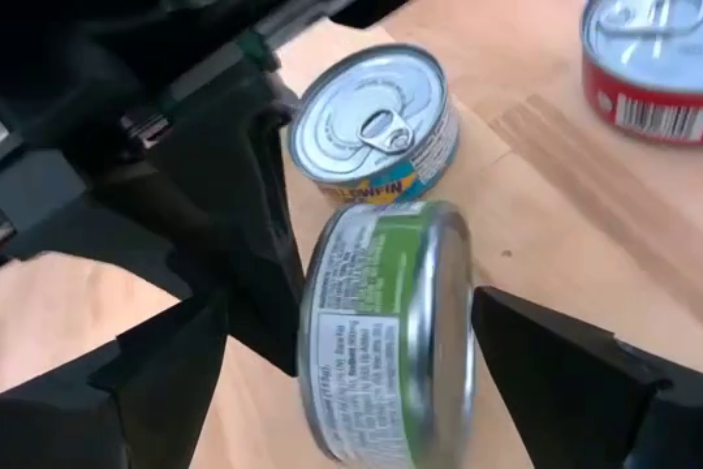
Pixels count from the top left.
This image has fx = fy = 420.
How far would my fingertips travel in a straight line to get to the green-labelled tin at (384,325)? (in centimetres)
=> 1.2 centimetres
